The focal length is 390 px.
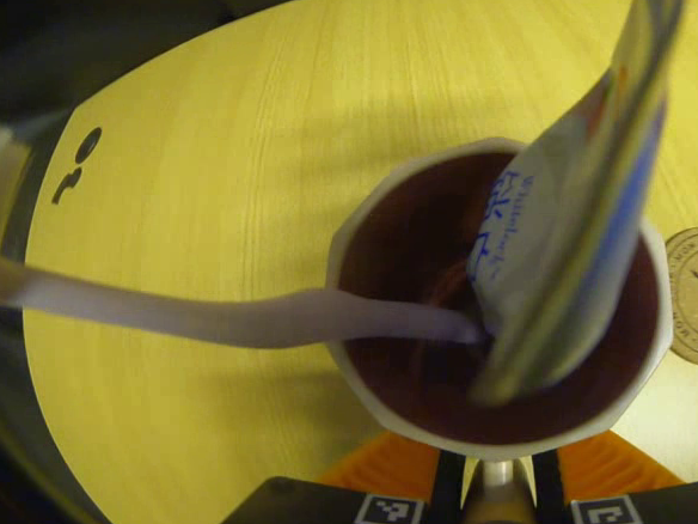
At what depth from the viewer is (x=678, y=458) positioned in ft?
0.403

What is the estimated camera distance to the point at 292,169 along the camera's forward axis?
261 mm

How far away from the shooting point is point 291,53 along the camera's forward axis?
314 millimetres

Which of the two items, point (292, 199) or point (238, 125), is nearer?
point (292, 199)

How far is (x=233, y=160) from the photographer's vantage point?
11.25 inches

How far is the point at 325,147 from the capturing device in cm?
25.7

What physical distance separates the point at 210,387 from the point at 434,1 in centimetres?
40.5

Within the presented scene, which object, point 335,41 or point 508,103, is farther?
point 335,41

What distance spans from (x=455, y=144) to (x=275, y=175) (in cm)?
12.8

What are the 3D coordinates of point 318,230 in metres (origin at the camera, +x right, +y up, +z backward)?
(-0.019, 0.021, -0.238)

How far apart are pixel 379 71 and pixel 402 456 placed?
0.935 feet

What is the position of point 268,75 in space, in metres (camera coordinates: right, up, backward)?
(-0.090, 0.183, -0.311)

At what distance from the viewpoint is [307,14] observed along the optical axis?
334 millimetres

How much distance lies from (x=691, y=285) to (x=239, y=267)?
27.8cm

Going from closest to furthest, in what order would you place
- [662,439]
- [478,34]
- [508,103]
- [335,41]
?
[662,439], [508,103], [478,34], [335,41]

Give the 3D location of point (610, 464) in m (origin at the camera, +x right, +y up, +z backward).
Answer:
(0.063, -0.067, -0.073)

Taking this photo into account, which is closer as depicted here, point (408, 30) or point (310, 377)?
point (310, 377)

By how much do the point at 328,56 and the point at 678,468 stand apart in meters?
0.422

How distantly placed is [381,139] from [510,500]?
0.235 m

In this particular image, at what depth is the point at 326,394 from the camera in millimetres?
207

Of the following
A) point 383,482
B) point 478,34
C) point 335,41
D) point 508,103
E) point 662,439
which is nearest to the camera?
point 383,482

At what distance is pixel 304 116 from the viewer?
0.904ft

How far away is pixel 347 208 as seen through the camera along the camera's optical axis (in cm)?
23.5
